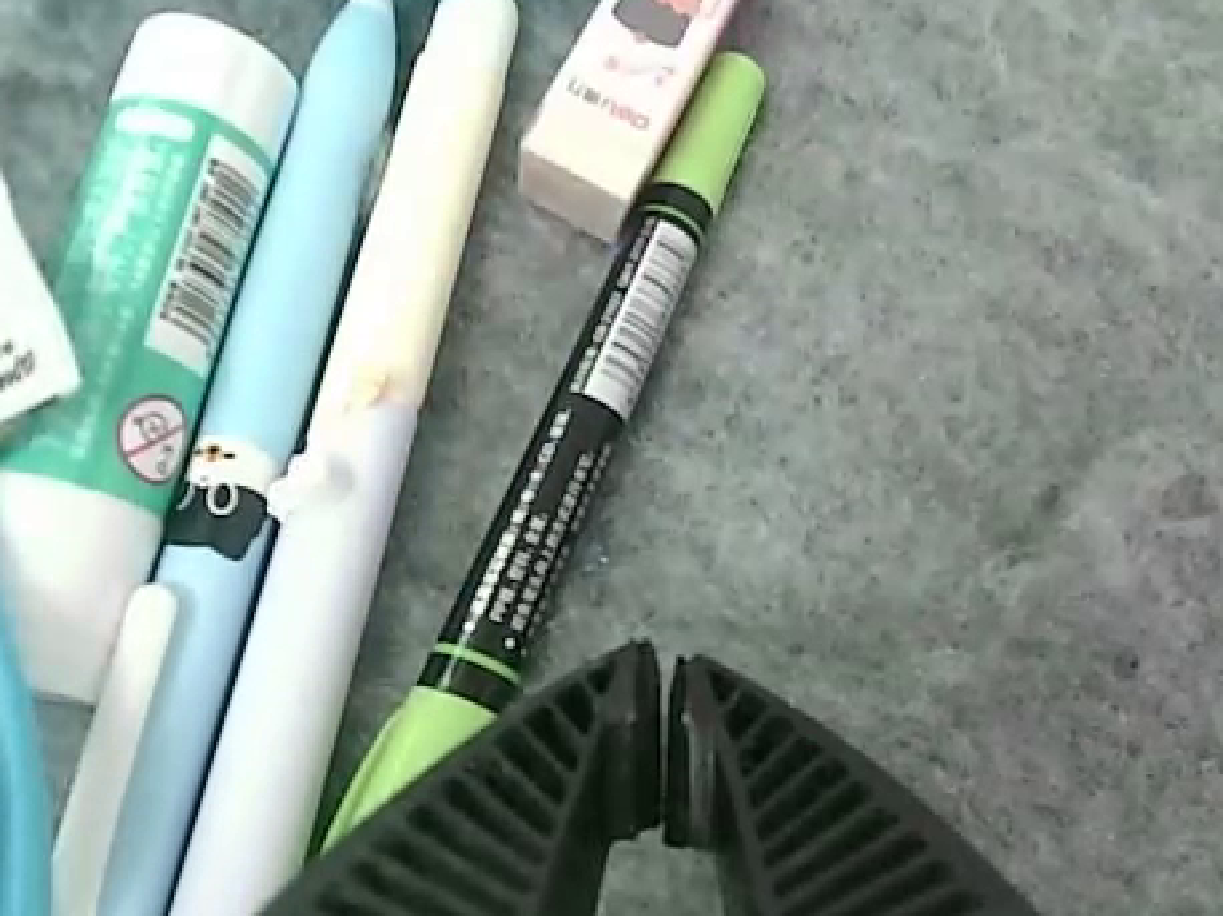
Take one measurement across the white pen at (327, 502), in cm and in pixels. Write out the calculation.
Actual size ≈ 1.4 cm
Edge pixels: (274, 489), (390, 519)
Size in the image = √((390 − 274)² + (519 − 489)²) = 120 px
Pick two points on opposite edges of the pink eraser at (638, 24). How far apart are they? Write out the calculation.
Actual size ≈ 1.6 cm
Edge pixels: (598, 3), (706, 61)
Size in the image = √((706 − 598)² + (61 − 3)²) = 123 px
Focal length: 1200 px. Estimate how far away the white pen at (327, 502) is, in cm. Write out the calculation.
Distance = focal length × actual size ÷ size in the image = 1200 × 1.4 ÷ 120 = 14.0 cm
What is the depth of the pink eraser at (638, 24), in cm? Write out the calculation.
Distance = focal length × actual size ÷ size in the image = 1200 × 1.6 ÷ 123 = 15.6 cm
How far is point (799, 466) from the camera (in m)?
0.166
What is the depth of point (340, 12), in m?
0.170
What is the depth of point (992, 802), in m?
0.159
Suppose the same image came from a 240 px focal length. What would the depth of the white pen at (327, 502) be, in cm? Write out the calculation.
Distance = focal length × actual size ÷ size in the image = 240 × 1.4 ÷ 120 = 2.8 cm
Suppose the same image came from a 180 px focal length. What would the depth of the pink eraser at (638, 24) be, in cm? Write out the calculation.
Distance = focal length × actual size ÷ size in the image = 180 × 1.6 ÷ 123 = 2.3 cm
